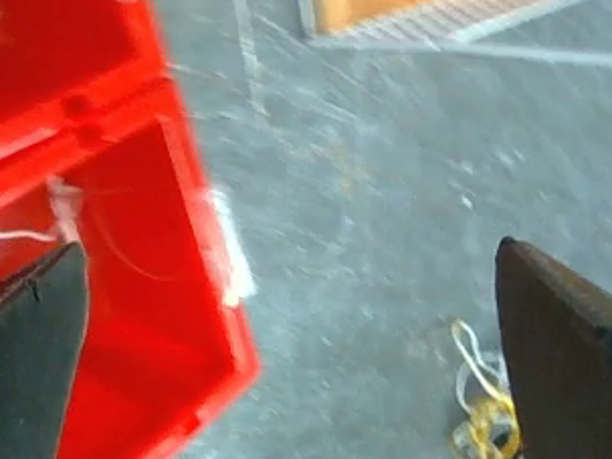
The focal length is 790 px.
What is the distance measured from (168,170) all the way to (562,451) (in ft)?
0.555

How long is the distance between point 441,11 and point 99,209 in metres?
0.219

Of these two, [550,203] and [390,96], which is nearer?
[390,96]

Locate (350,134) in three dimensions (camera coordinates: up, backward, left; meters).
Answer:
(0.053, -0.437, -0.024)

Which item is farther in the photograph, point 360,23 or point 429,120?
point 429,120

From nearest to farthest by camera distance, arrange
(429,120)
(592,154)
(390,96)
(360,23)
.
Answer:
(360,23) < (390,96) < (429,120) < (592,154)

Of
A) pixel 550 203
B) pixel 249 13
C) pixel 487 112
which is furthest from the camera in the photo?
pixel 550 203

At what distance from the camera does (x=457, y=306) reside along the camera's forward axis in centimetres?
56.4

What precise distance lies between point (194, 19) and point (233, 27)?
0.023 metres

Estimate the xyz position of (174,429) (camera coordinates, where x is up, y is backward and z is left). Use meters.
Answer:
(-0.067, -0.274, 0.044)

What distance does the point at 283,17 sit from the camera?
0.380 meters

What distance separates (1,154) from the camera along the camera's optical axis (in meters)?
0.206

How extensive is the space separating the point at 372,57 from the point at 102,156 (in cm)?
20.7

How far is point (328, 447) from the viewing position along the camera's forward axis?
1.574 ft

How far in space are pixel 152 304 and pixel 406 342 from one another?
0.842 feet

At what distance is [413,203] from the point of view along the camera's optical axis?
0.496 metres

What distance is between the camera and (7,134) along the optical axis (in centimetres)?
20.6

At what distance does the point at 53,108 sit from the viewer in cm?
21.4

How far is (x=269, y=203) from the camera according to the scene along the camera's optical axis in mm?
399

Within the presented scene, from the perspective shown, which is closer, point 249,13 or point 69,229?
point 69,229

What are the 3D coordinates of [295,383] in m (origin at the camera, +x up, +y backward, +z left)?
(-0.083, -0.444, 0.006)

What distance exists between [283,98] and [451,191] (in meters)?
0.178

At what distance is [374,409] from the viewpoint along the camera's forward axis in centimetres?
50.9
